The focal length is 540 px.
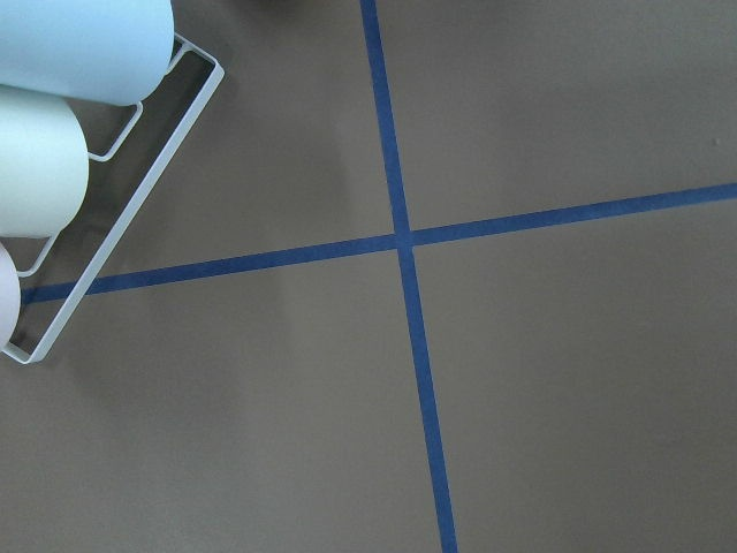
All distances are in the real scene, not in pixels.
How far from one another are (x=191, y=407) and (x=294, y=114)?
0.652 ft

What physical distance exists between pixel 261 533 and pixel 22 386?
18.1 centimetres

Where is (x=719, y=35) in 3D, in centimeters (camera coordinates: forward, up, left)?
(34.0, 15.7, -22.4)

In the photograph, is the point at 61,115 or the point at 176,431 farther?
the point at 176,431

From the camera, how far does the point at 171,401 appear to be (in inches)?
13.51

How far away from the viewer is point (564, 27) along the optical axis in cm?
34.2

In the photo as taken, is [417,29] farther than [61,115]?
Yes

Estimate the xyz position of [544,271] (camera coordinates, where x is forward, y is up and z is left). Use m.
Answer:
(0.340, 0.005, -0.111)

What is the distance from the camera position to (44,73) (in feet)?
0.722

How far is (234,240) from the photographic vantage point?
34.4cm

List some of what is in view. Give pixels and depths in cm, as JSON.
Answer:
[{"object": "cups", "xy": [69, 47], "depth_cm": 22.0}]

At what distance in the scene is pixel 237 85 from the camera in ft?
1.132

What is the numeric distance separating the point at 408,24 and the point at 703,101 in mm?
194

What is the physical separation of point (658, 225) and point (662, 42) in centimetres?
11.7

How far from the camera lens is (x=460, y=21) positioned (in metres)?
0.343

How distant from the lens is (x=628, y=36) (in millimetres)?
341

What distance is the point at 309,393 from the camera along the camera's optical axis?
342 millimetres
